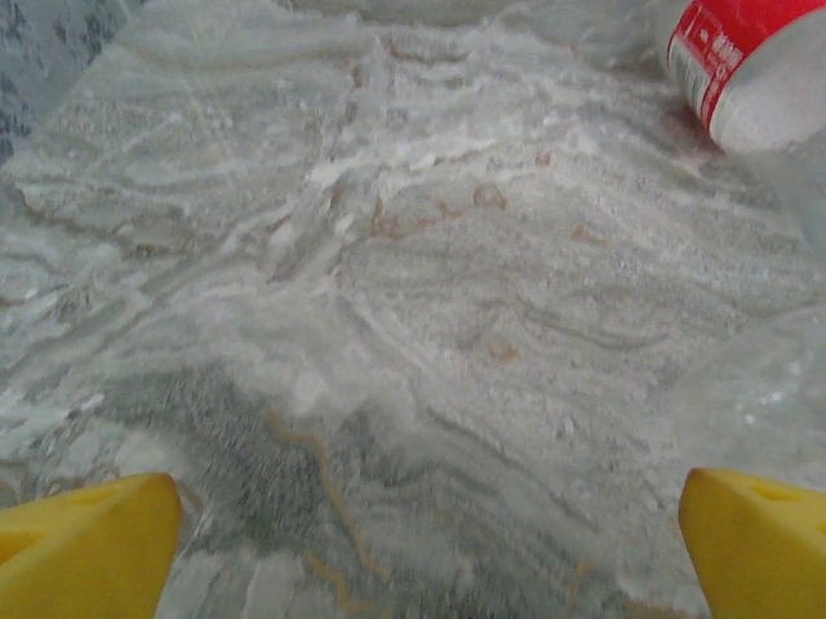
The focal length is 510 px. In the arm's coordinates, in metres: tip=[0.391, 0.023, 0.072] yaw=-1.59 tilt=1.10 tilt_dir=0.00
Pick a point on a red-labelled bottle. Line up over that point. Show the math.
Red-labelled bottle: pixel (749, 66)
Going straight down, the gripper lands at: (434, 560)
Gap right in the image ≈ 0.117 m
Gap up in the image ≈ 0.154 m
Image right, in the arm's axes = (cos(yaw), sin(yaw)) = (cos(-1.59), sin(-1.59)) = (-0.019, -1.000)
Image up, in the arm's axes = (-sin(yaw), cos(yaw)) = (1.000, -0.019)
Move = gap right × image right + gap up × image up = 0.117 × (-0.019, -1.000) + 0.154 × (1.000, -0.019) = (0.152, -0.120) m
Goal = tip + move = (0.391, 0.023) + (0.152, -0.120) = (0.543, -0.097) m
Length of the move = √(0.152² + (-0.120)²) = 0.194 m
Lined up to begin with (within 0.02 m)? 0.194 ≥ 0.02, so no
